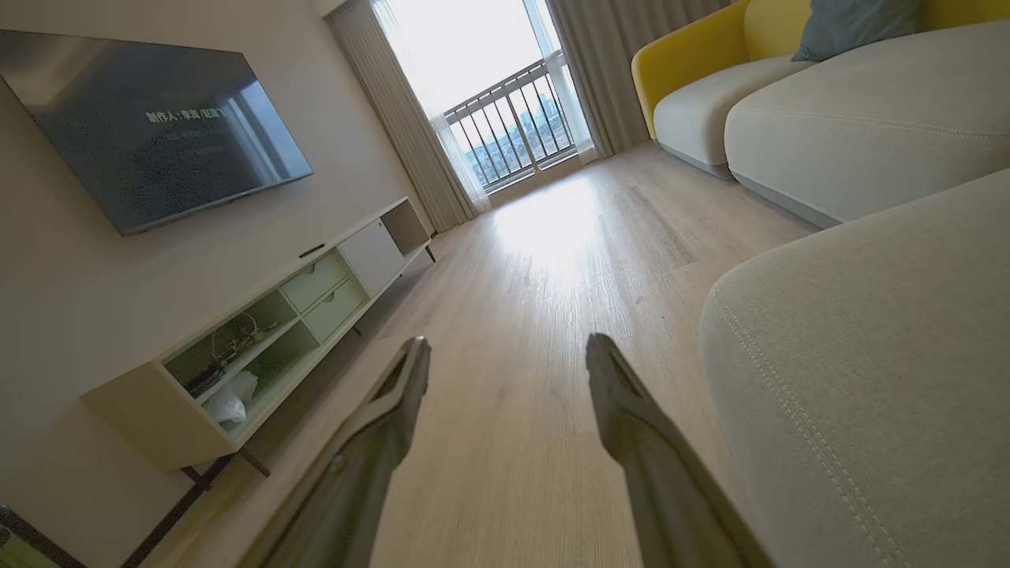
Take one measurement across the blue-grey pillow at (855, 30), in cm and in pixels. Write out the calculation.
Physical size ≈ 33.9 cm
Endpoints: (804, 30), (916, 30)
Size in the image = 916 − 804 = 112 px
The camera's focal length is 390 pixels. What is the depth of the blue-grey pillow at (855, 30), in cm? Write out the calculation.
Depth = focal length × physical size ÷ size in the image = 390 × 33.9 ÷ 112 = 118.0 cm
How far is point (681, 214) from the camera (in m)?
1.529
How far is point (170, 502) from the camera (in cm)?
121.6
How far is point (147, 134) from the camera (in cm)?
145.9
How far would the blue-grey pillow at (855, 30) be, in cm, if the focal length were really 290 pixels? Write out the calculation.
Depth = focal length × physical size ÷ size in the image = 290 × 33.9 ÷ 112 = 87.8 cm
